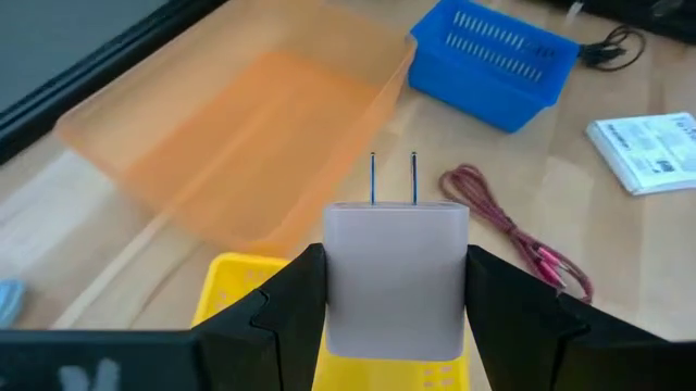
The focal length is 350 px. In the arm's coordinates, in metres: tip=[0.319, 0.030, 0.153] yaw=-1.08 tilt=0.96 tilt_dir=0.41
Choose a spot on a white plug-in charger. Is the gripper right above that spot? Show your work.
White plug-in charger: pixel (395, 242)
Going straight down, the gripper lands at: (383, 260)
Error right in the image ≈ 0.001 m
Error up in the image ≈ 0.000 m
Image right, in the arm's axes = (cos(yaw), sin(yaw)) = (cos(-1.08), sin(-1.08)) = (0.471, -0.882)
Image up, in the arm's axes = (-sin(yaw), cos(yaw)) = (0.882, 0.471)
Move = error right × image right + error up × image up = 0.001 × (0.471, -0.882) + 0.000 × (0.882, 0.471) = (0.000, -0.001) m
Goal = tip + move = (0.319, 0.030) + (0.000, -0.001) = (0.319, 0.029) m
Distance to move = √(0.000² + (-0.001)²) = 0.001 m
Lined up (within 0.02 m)? 0.001 < 0.02, so yes
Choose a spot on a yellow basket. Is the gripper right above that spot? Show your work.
Yellow basket: pixel (240, 272)
Going straight down, the gripper lands at: (383, 260)
Error right in the image ≈ -0.066 m
Error up in the image ≈ 0.041 m (as if seen from straight overhead; perspective puts the point's pixel below the landing spot)
Image right, in the arm's axes = (cos(yaw), sin(yaw)) = (cos(-1.08), sin(-1.08)) = (0.471, -0.882)
Image up, in the arm's axes = (-sin(yaw), cos(yaw)) = (0.882, 0.471)
Move = error right × image right + error up × image up = -0.066 × (0.471, -0.882) + 0.041 × (0.882, 0.471) = (0.005, 0.078) m
Goal = tip + move = (0.319, 0.030) + (0.005, 0.078) = (0.324, 0.108) m
Distance to move = √(0.005² + 0.078²) = 0.078 m
Lined up (within 0.02 m)? 0.078 ≥ 0.02, so no
